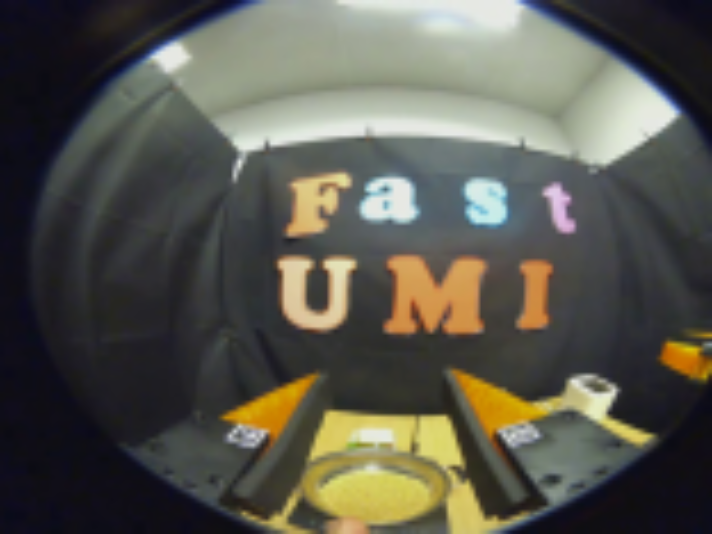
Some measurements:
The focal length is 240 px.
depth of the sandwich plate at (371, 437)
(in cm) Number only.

50.2

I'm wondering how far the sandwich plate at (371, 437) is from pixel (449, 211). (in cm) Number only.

91.8

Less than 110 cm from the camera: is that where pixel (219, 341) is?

Yes

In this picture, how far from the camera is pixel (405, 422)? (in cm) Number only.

63.2

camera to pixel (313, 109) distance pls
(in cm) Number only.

110.7

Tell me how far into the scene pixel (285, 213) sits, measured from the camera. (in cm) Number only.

95.8

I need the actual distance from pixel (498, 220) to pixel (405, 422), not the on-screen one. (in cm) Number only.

92.1

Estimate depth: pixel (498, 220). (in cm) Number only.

79.1

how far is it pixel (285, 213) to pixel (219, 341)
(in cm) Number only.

66.3

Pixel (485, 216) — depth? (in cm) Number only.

80.5

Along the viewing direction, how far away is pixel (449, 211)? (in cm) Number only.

83.6

